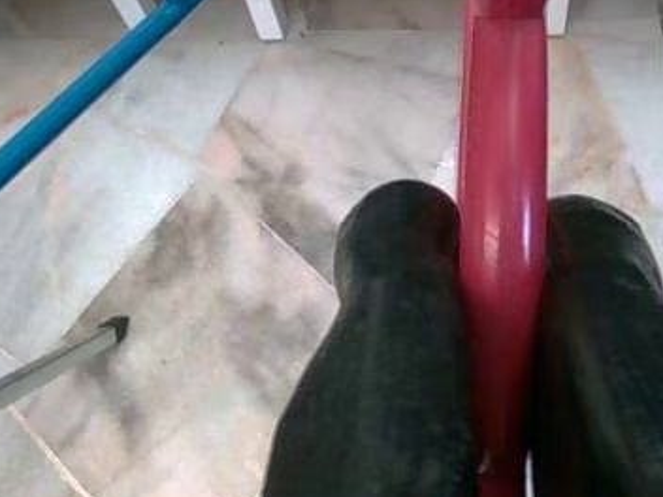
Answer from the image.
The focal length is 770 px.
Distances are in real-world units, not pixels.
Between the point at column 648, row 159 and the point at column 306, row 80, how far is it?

48 cm.

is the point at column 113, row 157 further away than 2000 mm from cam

No.

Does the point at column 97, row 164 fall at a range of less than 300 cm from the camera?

Yes.

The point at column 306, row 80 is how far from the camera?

108 cm.

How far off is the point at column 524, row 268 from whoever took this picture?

8 cm.

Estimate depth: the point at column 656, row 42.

100 cm.

